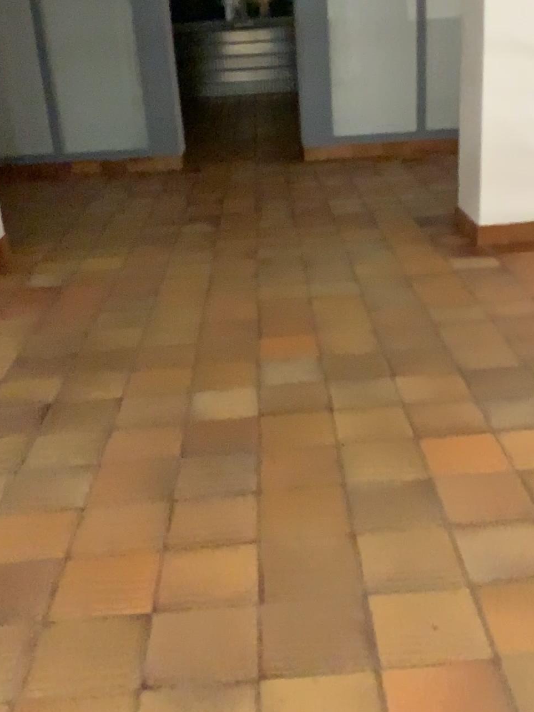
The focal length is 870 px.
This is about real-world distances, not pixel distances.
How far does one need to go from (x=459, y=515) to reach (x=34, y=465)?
135 centimetres

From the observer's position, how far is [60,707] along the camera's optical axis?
185 cm

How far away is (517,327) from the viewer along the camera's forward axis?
3.61 metres

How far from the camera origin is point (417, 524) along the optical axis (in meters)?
2.36

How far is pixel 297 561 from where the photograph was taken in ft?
7.38

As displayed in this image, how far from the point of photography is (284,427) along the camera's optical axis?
2943mm

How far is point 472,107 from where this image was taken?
182 inches

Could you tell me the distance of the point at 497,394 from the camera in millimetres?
3046

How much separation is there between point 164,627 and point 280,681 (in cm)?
33

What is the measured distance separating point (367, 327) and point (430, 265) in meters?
0.95

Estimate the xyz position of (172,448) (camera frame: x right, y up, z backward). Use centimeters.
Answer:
(-31, -30, -287)

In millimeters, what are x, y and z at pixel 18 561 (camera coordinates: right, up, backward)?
(-653, -539, -2352)

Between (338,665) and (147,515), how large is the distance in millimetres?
818

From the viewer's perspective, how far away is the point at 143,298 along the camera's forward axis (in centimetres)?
429

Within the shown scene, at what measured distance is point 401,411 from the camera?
2988 mm

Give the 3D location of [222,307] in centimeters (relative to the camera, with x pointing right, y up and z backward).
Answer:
(-21, 23, -410)
